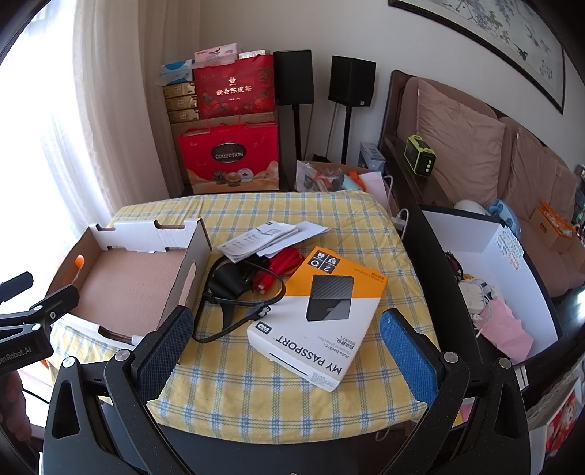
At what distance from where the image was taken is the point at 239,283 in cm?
25.2

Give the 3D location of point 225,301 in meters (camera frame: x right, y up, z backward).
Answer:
(-0.071, -0.067, -0.250)

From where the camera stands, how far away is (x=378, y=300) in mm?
225

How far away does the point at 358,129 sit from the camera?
99.6 centimetres

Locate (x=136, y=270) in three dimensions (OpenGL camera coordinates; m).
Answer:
(-0.238, -0.043, -0.299)

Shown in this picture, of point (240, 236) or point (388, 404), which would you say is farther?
point (240, 236)

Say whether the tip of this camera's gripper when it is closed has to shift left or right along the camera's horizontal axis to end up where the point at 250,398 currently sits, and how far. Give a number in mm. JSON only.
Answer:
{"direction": "left", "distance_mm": 38}

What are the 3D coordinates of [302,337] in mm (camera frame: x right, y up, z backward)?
(15, -87, -197)

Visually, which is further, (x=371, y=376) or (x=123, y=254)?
(x=123, y=254)

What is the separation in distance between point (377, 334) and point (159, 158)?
830 millimetres

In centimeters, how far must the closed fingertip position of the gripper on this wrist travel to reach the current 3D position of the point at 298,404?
13.2

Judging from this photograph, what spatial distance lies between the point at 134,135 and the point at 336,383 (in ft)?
2.263

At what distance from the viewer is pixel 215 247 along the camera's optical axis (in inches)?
13.42

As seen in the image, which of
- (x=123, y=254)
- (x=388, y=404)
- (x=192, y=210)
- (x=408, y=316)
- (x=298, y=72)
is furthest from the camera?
(x=298, y=72)

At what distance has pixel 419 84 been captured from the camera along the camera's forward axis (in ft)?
2.165

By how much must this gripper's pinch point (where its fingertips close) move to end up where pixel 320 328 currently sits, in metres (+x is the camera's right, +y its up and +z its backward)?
(0.030, -0.044, -0.074)

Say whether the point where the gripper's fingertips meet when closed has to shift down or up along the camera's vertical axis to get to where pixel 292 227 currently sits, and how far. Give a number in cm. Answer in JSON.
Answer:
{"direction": "up", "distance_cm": 6.0}

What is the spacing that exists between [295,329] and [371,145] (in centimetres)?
107.2

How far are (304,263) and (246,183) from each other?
0.576 m

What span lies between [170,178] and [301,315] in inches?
30.64

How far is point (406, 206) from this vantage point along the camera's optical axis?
2.026 feet

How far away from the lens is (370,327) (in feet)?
0.801

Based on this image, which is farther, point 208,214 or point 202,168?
point 202,168

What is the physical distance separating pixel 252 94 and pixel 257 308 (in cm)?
69.5

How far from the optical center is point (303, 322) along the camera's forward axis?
0.209 meters

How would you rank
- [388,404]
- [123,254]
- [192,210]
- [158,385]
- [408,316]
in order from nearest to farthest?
1. [158,385]
2. [388,404]
3. [408,316]
4. [123,254]
5. [192,210]

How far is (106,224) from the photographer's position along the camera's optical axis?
0.473 metres
